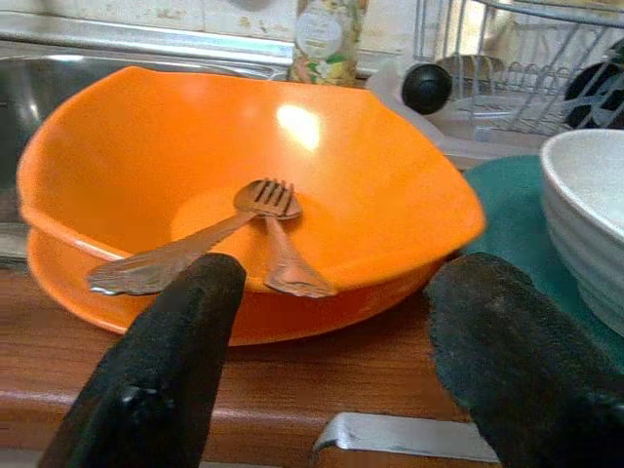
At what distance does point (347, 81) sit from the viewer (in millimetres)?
475

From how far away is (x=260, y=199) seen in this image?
9.06 inches

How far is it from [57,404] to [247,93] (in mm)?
197

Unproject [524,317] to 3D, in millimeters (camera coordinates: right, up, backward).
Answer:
(39, -16, -71)

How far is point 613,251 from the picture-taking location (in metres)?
0.142

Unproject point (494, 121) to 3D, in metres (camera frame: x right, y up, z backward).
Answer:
(0.169, 0.100, -0.361)

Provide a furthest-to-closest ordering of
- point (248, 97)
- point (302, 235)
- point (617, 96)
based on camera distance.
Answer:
point (617, 96), point (248, 97), point (302, 235)

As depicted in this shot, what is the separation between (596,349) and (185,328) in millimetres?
69

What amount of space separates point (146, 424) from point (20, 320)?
0.493ft

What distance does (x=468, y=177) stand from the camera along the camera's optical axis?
9.83 inches

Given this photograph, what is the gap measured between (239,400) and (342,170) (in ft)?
0.491

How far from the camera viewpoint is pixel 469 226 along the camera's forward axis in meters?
0.150

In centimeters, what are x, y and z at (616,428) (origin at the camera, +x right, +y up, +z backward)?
(4.1, -2.7, -5.3)

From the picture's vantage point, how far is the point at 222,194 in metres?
0.240

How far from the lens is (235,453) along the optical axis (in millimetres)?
152

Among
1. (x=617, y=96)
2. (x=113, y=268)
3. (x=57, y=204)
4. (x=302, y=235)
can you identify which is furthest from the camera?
(x=617, y=96)

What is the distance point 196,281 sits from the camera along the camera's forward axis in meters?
0.084

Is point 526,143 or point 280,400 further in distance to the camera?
point 526,143

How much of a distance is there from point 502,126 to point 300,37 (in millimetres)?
250

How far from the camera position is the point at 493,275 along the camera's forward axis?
84mm

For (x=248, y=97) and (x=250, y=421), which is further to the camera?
(x=248, y=97)

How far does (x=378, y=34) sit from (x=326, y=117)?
0.366 meters

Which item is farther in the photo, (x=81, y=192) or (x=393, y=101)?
(x=393, y=101)
